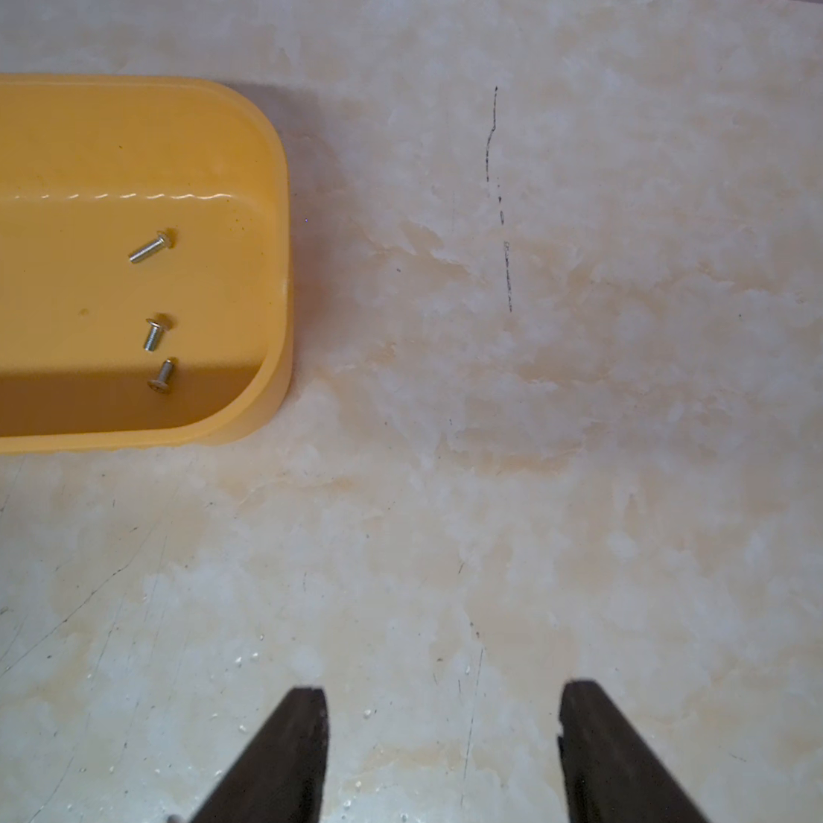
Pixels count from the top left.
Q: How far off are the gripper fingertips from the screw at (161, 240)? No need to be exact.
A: 290 mm
